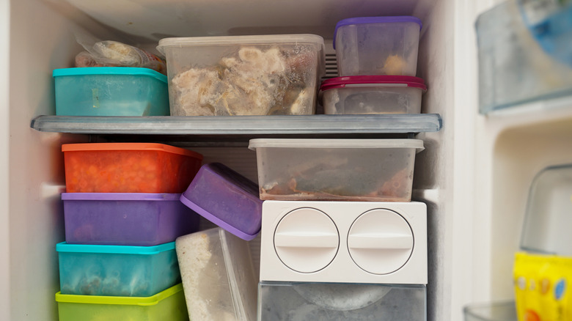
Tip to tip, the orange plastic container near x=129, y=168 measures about 16.3 cm.
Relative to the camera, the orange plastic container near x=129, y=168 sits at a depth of 68.6 cm.
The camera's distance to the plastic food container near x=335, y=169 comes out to 65.1 cm.
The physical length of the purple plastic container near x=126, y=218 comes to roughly 16.1 cm.
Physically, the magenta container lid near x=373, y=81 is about 11.7 cm in length.
